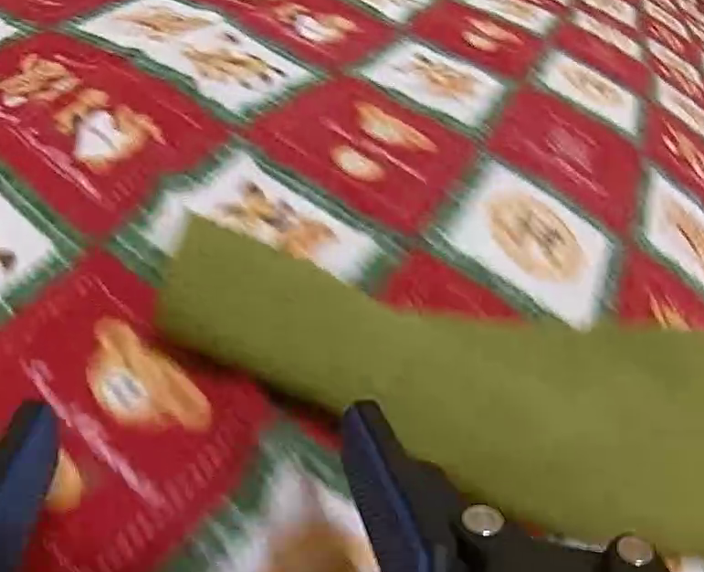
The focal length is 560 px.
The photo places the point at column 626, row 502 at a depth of 161 millimeters.
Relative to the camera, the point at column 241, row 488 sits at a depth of 142 millimeters.
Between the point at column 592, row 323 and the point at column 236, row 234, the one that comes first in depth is the point at column 236, row 234.
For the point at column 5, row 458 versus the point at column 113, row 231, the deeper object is the point at column 113, row 231.
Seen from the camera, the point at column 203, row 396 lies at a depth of 155 millimeters.
